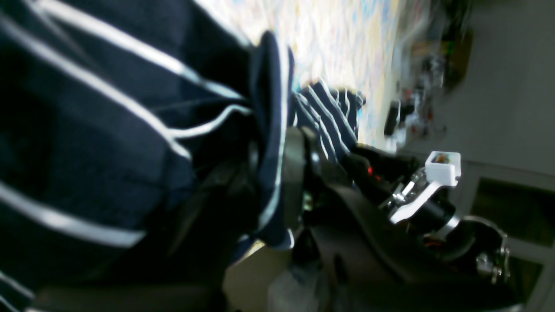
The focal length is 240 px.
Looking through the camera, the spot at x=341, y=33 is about 0.407 m away.
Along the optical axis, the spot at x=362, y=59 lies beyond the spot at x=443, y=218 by 0.180 m.
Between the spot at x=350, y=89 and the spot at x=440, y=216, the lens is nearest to the spot at x=440, y=216.
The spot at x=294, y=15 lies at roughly 0.301 m from the camera.
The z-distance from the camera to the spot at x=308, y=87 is 0.348 m.
